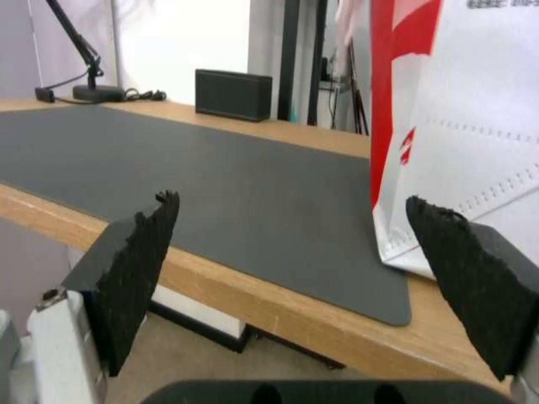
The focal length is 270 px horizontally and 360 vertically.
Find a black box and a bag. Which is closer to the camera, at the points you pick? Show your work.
Black box: at (240, 96), depth ≈ 77.2 cm
Bag: at (455, 94), depth ≈ 20.3 cm
Depths: 20.3 < 77.2
Closer: bag
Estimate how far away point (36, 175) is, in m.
0.379
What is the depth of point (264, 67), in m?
0.978
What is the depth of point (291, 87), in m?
0.989
